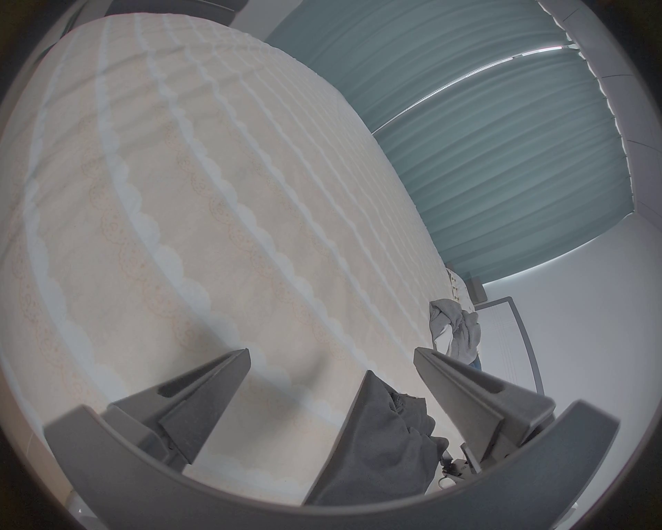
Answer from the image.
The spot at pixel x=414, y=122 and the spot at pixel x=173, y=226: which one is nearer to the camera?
It looks like the spot at pixel x=173, y=226 is nearer.
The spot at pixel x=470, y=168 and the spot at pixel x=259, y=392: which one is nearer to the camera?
It looks like the spot at pixel x=259, y=392 is nearer.
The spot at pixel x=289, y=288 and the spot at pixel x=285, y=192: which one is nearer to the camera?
It looks like the spot at pixel x=289, y=288 is nearer.
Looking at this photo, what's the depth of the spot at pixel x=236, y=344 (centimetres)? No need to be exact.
The spot at pixel x=236, y=344 sits about 11 cm away.
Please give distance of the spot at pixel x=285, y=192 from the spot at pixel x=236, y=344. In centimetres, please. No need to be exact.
That's roughly 17 cm.
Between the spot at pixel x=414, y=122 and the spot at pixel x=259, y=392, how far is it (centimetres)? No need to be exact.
Looks like 167 cm.
